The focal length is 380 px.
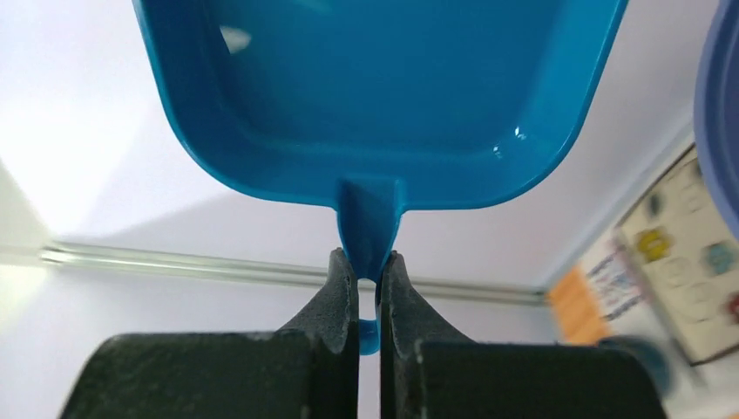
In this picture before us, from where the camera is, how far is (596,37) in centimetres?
9.8

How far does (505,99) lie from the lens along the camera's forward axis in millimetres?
123

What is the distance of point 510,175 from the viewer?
119 millimetres

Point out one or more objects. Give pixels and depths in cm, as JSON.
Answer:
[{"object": "dustpan", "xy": [375, 96], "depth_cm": 12.3}]

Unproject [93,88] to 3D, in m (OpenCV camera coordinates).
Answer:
(-0.342, -0.151, 0.451)

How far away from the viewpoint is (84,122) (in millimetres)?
484

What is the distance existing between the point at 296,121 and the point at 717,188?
0.196 metres

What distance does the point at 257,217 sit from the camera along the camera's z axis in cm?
61.1

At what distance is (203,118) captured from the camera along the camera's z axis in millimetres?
112

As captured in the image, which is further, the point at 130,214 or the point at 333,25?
the point at 130,214

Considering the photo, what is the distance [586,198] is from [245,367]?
68.0 cm

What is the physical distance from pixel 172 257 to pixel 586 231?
73.1 centimetres

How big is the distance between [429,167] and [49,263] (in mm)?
804

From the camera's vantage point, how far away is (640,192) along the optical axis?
521 millimetres

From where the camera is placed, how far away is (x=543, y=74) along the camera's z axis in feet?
0.383

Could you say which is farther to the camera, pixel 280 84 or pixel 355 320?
pixel 280 84

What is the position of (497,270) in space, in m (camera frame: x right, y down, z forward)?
(0.244, 0.115, 0.761)
